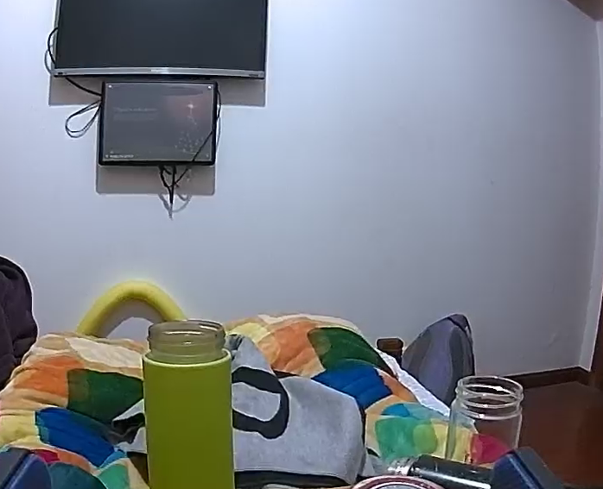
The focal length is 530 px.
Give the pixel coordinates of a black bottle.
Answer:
(453, 480)

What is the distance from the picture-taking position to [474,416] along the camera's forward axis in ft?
1.393

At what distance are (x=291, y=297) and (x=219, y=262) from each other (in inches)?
12.07

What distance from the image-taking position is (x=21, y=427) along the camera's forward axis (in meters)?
0.688

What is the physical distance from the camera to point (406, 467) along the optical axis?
402 millimetres

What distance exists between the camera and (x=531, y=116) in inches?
88.09

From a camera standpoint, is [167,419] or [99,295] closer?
[167,419]

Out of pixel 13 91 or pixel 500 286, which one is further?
pixel 500 286

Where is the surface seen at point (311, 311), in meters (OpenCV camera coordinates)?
(0.039, 0.258, 2.032)

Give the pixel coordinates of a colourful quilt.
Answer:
[362,385]

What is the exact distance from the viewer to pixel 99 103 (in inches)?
66.84

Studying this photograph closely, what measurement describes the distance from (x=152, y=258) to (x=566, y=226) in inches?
74.53

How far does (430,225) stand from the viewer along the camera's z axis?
84.07 inches

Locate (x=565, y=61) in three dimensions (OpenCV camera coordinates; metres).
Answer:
(1.293, -0.925, 2.276)

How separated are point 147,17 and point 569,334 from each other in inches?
94.02

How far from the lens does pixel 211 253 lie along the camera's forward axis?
6.244 ft

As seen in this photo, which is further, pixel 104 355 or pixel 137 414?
pixel 104 355

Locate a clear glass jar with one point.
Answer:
[488, 411]

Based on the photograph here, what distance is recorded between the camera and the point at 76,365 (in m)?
0.898

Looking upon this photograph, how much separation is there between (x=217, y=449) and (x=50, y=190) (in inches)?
64.47
